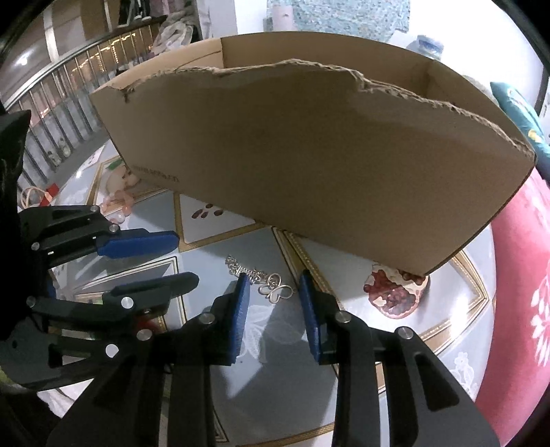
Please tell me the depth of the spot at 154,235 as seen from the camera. Depth: 12.9 centimetres.
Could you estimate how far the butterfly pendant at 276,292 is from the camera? About 12.7 centimetres from the camera.
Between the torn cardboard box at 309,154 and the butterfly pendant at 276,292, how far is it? It's about 8.3 centimetres.
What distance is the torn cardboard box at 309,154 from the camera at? The torn cardboard box at 309,154 sits about 8.7 centimetres away.
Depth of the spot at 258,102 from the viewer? It's about 7.4 centimetres away.
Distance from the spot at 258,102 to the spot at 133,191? It comes to 18.6 centimetres.
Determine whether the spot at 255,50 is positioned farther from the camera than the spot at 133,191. Yes
